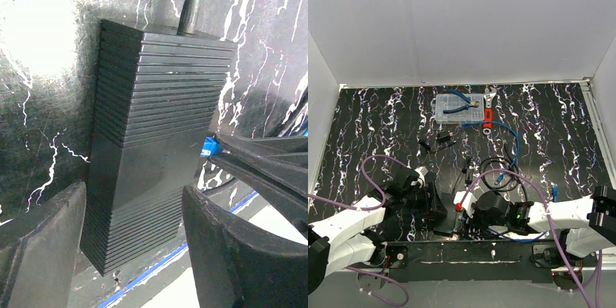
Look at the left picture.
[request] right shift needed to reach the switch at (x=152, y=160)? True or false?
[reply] True.
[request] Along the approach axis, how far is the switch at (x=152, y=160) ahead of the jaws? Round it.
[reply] The approach depth from the fingertips to the switch at (x=152, y=160) is about 1 cm.
